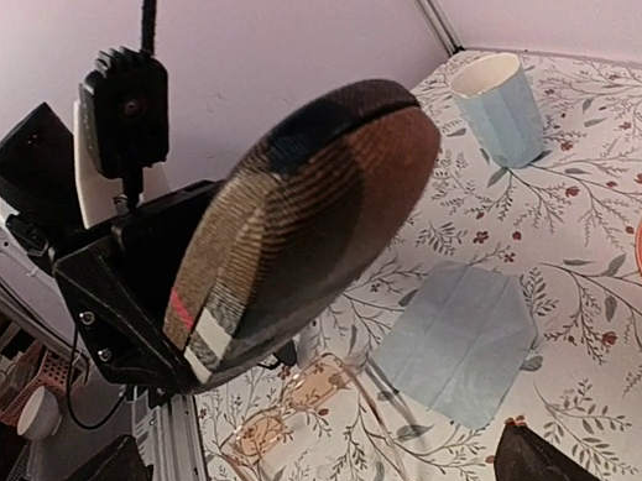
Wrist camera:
Suppose the picture were reflected as in a mirror. Where would the gripper sit relative to the pale blue cup, right or left? Format: JSON
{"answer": "right"}
If the gripper must move away from the pale blue cup, should it shift left or right in this view? Format: JSON
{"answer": "left"}
